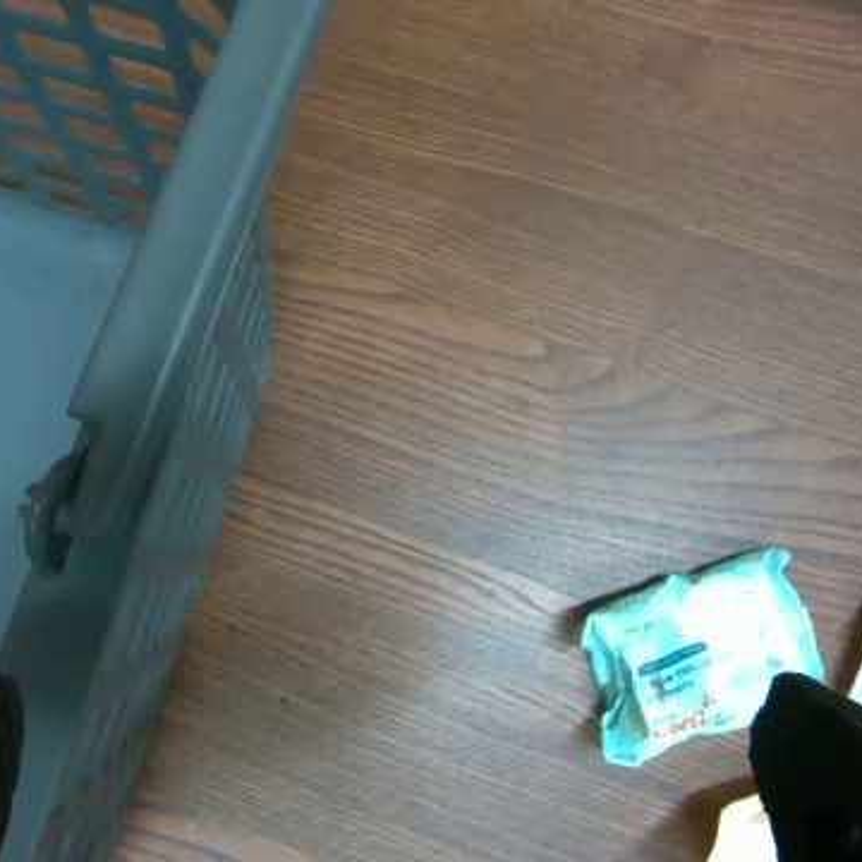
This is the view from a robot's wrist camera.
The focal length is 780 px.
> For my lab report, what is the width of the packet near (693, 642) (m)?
0.075
